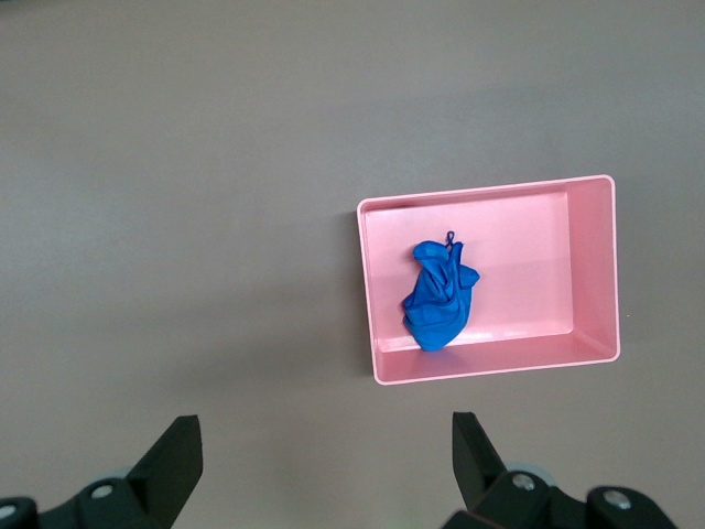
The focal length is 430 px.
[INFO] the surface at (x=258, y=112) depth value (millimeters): 609
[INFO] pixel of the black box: can't see any black box
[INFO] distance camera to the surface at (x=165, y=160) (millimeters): 618
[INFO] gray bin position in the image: can't see any gray bin
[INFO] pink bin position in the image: (x=485, y=369)
